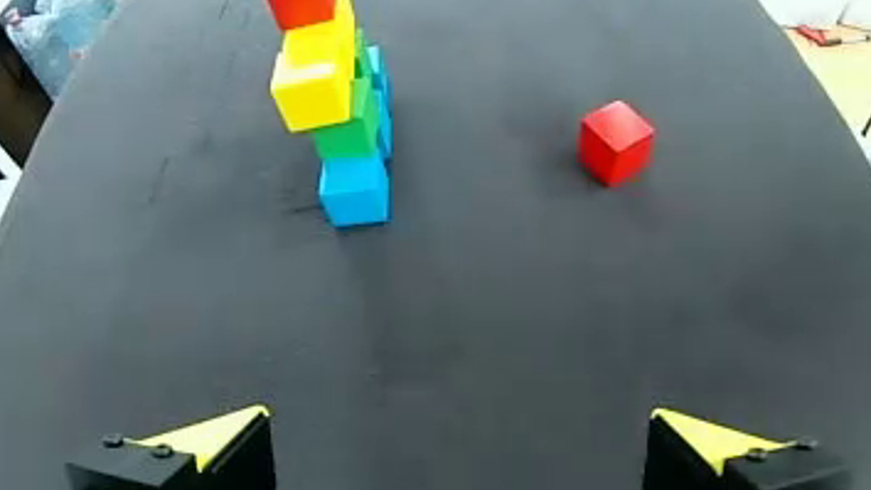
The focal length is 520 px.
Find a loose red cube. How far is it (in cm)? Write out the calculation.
Location: (616, 141)
Endpoints: (576, 144), (653, 144)
Size in pixels = 653 - 576 = 77 px
Actual size: about 4.3 cm
Depth = focal length * actual size / size in pixels = 520 * 4.3 / 77 = 29.0 cm
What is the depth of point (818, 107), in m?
0.313
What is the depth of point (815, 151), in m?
0.290
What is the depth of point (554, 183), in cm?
29.0
